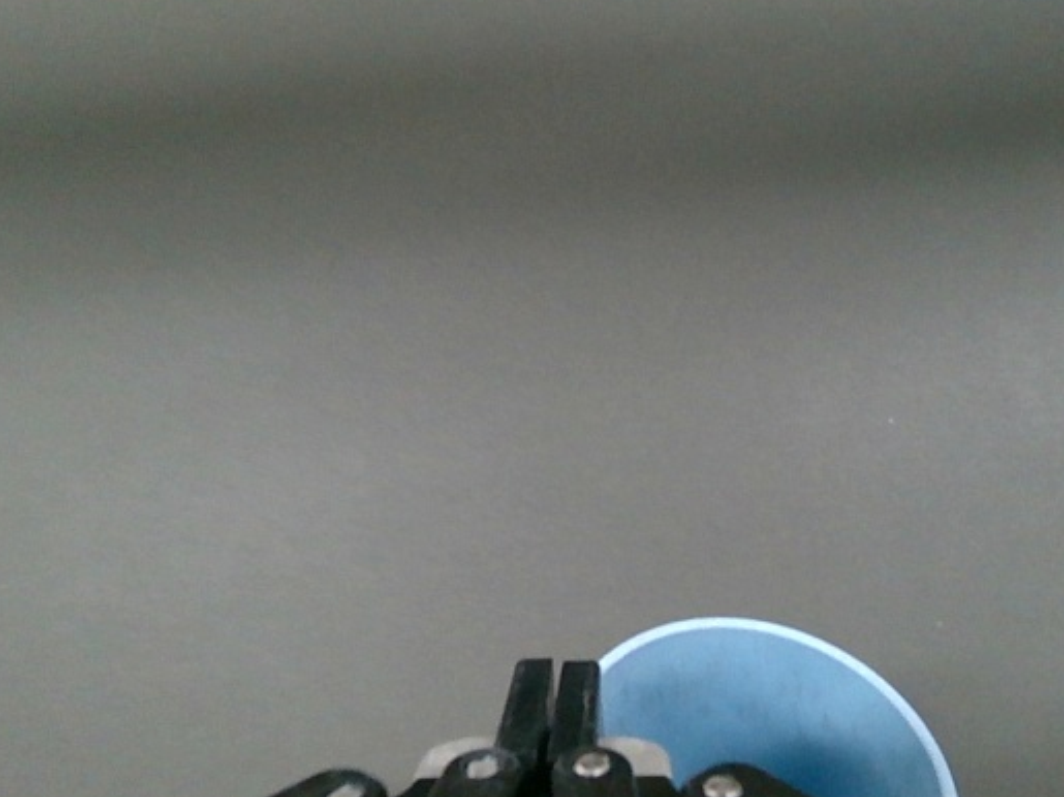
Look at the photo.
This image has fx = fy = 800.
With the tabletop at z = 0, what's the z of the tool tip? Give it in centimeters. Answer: 16.0 centimeters
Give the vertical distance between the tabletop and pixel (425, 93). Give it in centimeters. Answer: 0.0 centimeters
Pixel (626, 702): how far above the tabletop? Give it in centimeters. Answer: 15.5 centimeters
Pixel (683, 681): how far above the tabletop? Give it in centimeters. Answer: 15.3 centimeters
